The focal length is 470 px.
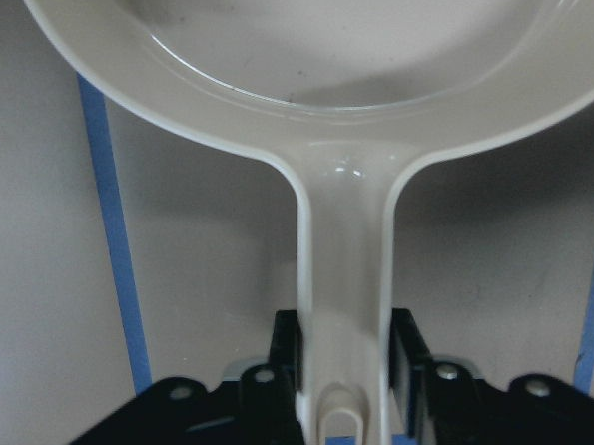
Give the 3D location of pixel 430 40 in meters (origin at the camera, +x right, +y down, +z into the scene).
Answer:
(0.054, -0.074, 0.187)

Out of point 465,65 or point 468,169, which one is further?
point 468,169

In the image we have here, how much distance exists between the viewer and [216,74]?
0.191 metres

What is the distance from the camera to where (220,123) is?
16.2 centimetres

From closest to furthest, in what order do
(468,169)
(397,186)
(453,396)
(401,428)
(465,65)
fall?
(453,396) < (397,186) < (465,65) < (468,169) < (401,428)

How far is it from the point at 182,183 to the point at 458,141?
127 millimetres

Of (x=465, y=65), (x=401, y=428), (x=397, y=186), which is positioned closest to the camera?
(x=397, y=186)

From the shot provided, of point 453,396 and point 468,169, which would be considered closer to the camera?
point 453,396

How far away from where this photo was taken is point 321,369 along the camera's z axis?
0.157 metres

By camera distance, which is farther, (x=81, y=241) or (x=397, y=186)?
(x=81, y=241)

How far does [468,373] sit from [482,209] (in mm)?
128

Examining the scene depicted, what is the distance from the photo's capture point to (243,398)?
101 millimetres

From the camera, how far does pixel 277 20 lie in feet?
0.610

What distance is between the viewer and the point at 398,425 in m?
0.256

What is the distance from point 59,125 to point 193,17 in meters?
0.079

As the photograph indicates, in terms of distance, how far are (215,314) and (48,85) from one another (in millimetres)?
129

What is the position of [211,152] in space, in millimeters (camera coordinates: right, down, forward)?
(-39, -32, 213)

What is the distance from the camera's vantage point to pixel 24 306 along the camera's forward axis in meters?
0.237

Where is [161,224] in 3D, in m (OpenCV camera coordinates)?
(-0.064, 0.001, 0.224)

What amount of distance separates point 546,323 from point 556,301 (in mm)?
13

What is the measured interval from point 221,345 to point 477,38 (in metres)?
0.187

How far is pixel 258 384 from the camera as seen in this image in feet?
0.348

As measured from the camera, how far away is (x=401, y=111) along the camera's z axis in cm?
18.9
